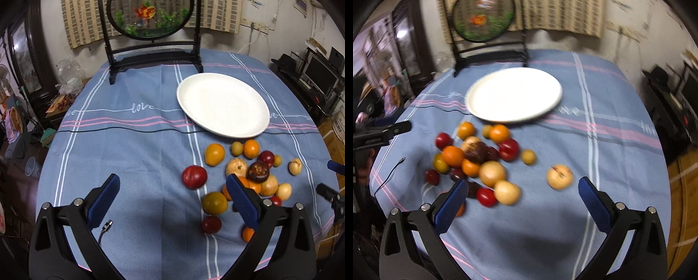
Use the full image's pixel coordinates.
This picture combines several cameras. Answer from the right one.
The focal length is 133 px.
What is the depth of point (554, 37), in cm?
85.0
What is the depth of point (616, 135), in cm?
24.6
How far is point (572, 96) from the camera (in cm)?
33.4
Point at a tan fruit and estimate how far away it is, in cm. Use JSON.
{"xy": [560, 176], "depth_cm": 19.2}
